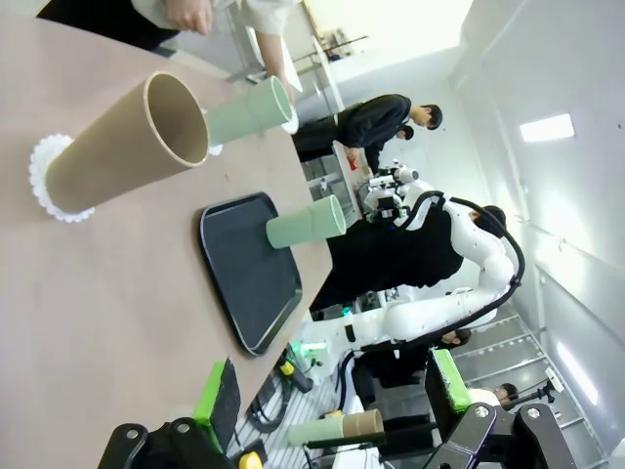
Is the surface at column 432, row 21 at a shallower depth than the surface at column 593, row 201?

No

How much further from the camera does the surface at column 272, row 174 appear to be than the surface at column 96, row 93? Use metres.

0.55

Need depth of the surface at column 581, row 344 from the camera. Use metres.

2.85

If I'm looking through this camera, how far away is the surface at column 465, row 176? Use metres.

4.73

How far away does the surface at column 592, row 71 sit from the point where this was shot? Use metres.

1.81

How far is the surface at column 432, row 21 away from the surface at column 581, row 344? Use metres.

4.17

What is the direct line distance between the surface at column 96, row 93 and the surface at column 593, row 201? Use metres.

3.31

